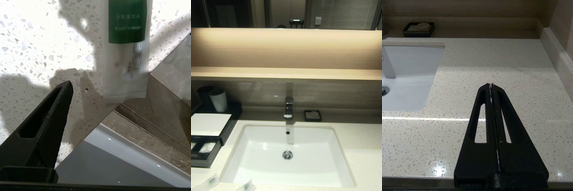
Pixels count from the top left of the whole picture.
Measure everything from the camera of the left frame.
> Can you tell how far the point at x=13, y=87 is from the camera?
Around 17.1cm.
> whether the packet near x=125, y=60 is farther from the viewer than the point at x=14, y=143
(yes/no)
Yes.
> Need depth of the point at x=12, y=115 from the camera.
Around 19.0cm.
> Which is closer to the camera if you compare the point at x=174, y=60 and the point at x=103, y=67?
The point at x=103, y=67.
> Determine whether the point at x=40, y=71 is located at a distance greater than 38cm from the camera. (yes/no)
No.
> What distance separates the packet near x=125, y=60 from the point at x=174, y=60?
Around 105.1cm.
